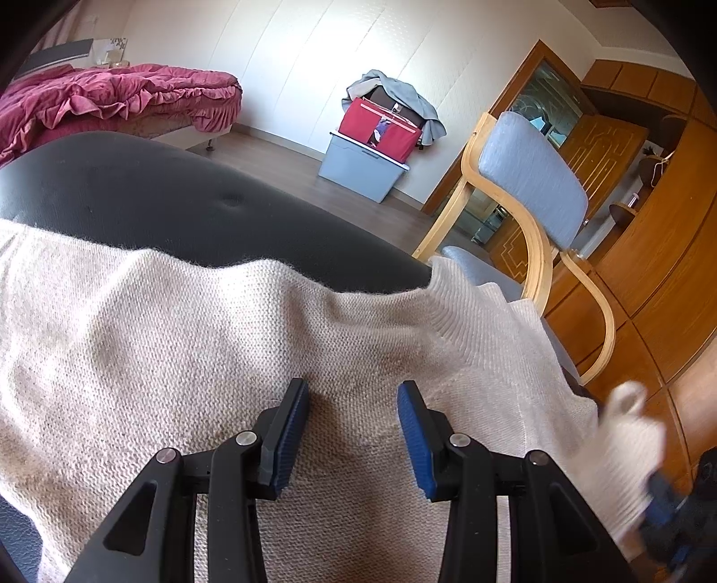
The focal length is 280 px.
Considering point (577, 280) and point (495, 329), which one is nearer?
point (495, 329)

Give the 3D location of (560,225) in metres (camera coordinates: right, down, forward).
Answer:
(0.619, -0.266, 0.621)

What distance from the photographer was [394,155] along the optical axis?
1616 millimetres

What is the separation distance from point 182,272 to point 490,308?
0.265m

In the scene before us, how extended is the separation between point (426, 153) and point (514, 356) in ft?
7.329

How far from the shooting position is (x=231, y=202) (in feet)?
0.650

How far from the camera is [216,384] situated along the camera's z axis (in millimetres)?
98

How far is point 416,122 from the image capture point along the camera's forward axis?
143.2cm

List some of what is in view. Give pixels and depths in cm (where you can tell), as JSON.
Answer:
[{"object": "wooden chair", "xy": [524, 179], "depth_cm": 53.4}, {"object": "cream knitted sweater", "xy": [188, 341], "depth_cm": 10.4}, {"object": "pale blue bin", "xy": [359, 170], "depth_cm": 174.2}, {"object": "pink cover", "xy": [103, 98]}, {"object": "black cushioned seat", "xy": [148, 193], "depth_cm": 16.0}]

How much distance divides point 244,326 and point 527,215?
1.429 feet

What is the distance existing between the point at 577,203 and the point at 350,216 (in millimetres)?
1272

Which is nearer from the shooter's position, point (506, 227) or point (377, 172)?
point (377, 172)

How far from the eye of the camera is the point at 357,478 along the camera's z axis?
0.099m

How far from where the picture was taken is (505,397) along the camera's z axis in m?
0.178

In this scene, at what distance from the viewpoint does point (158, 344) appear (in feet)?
0.314

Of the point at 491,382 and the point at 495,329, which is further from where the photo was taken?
the point at 495,329

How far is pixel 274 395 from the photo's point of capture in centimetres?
10.5

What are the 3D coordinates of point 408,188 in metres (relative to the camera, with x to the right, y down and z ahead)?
(0.477, -1.081, 2.171)
